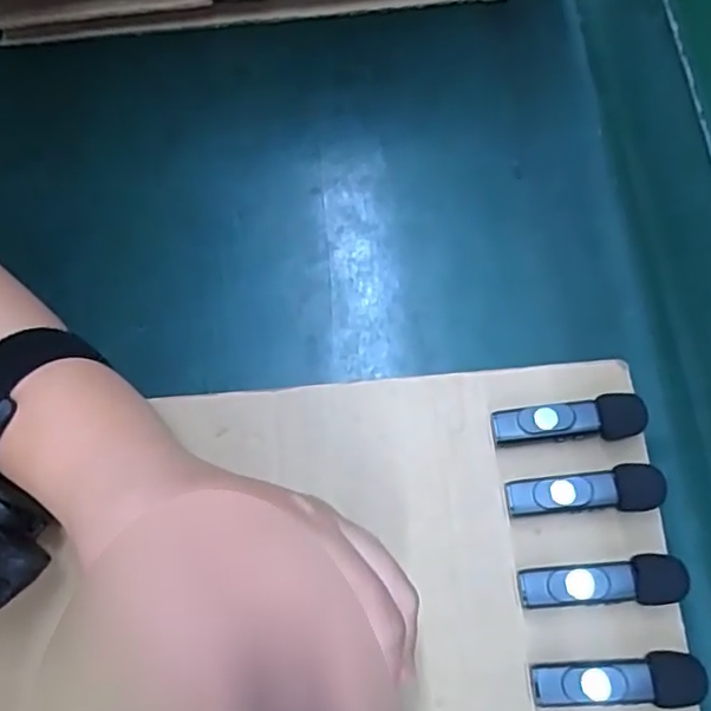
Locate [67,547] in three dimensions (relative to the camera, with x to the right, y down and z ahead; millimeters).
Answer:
(-128, 85, 306)

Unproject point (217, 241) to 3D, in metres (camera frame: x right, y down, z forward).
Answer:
(-0.073, -0.061, 0.368)

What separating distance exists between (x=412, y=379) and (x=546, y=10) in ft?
0.743

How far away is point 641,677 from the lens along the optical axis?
0.865 feet

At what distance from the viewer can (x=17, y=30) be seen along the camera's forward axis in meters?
0.400

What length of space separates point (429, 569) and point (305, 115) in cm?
25.2

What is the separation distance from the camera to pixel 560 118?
36.8 cm

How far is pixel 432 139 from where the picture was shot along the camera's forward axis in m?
0.373

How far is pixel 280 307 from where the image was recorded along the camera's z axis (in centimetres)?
34.4

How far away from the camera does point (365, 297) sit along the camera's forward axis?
0.343m

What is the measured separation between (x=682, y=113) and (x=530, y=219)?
0.355 ft

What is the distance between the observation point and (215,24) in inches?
15.91

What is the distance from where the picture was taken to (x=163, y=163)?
38.5 cm

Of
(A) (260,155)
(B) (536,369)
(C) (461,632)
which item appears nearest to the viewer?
(C) (461,632)

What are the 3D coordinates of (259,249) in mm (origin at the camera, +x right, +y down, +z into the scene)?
(-50, -55, 361)

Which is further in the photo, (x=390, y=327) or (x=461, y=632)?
(x=390, y=327)

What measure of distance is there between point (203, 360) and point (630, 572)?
21.2 cm

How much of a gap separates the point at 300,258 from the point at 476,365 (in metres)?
0.105

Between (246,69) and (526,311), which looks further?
(246,69)

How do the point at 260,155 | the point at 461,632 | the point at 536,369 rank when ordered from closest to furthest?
the point at 461,632, the point at 536,369, the point at 260,155

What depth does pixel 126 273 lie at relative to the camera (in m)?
0.360

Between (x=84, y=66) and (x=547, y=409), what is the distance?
333 mm

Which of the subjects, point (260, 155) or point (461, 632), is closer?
point (461, 632)
